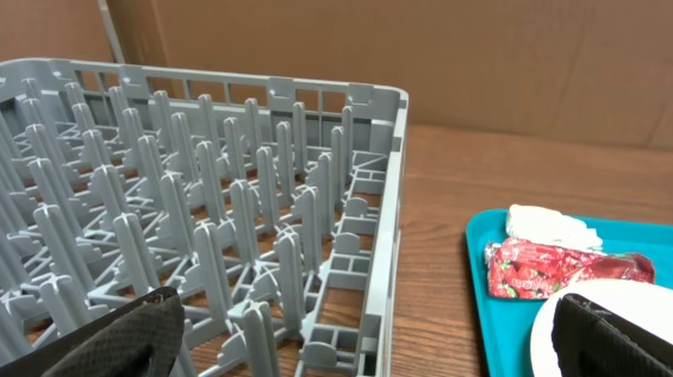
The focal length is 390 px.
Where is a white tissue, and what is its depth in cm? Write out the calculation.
Location: (540, 225)
Endpoints: (508, 218), (598, 236)
Size in the image = √((598 − 508)² + (236 − 218)²) = 92 px
Actual size ≈ 8.4 cm
Depth = focal length × actual size ÷ size in the image = 390 × 8.4 ÷ 92 = 35.6 cm
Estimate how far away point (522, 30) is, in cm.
52.6
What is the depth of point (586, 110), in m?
0.57
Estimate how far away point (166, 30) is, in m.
0.60
